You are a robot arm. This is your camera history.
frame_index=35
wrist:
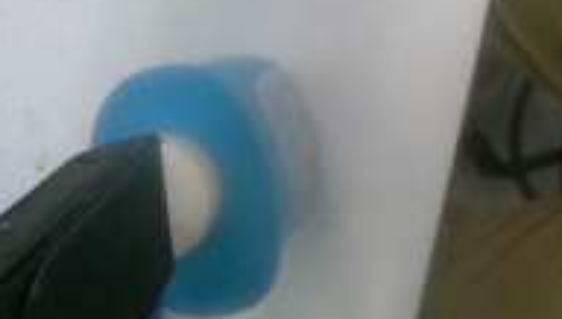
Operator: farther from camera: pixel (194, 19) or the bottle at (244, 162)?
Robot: Pixel (194, 19).
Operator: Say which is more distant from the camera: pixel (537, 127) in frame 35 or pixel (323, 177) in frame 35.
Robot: Pixel (537, 127) in frame 35.
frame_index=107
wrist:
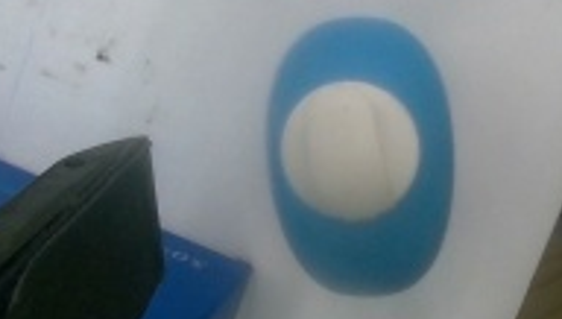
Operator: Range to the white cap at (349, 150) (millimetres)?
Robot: 142 mm.
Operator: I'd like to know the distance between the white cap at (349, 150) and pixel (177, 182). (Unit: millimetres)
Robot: 226 mm.
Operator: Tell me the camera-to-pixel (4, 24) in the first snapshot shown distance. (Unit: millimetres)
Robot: 365 mm.
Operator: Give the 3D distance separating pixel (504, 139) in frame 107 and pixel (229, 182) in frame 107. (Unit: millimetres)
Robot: 149 mm.
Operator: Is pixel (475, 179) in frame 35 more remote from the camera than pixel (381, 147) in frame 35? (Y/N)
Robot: Y.
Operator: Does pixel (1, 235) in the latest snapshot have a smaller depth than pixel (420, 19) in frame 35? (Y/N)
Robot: Y.
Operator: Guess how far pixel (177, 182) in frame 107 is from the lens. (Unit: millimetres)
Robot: 357 mm.
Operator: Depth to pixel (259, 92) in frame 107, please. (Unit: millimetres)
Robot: 342 mm.
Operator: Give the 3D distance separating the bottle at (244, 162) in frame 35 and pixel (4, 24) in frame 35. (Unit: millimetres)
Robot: 235 mm.
